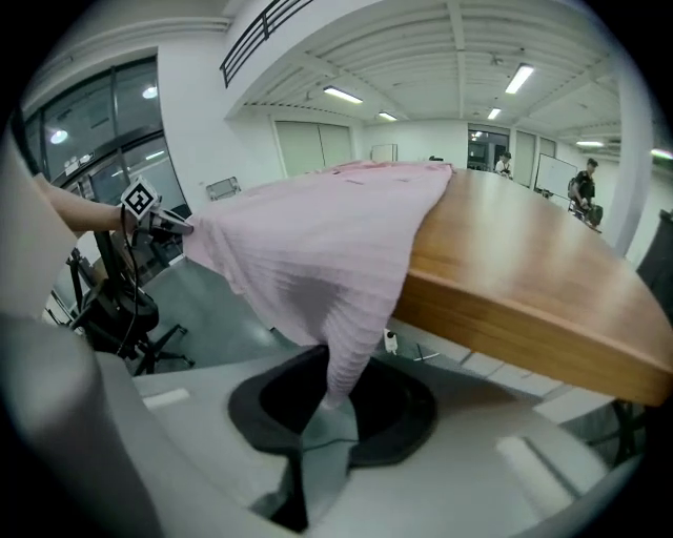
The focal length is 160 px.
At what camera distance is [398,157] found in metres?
5.342

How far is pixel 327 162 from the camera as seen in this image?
15.536 feet

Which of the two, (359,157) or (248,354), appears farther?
(359,157)

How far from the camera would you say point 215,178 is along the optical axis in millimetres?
2392

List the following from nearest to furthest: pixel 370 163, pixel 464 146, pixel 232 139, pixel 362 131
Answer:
1. pixel 370 163
2. pixel 232 139
3. pixel 464 146
4. pixel 362 131

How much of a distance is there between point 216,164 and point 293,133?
233.8 cm

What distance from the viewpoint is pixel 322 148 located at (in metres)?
4.381

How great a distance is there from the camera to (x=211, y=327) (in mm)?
999

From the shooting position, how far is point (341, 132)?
475.3cm

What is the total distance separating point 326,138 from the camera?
4366 millimetres

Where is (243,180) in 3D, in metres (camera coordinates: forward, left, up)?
(2.850, 2.035, 1.913)

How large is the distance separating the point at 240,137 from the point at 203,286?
10.401ft

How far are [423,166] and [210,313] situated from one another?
5.468ft

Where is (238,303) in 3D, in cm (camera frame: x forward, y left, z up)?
(120.5, 85.1, -29.3)

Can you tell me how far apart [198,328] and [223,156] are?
3276 mm

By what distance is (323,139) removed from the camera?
4279 mm

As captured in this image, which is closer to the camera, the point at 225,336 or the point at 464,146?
the point at 225,336

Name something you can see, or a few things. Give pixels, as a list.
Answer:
- cloth [314,252]
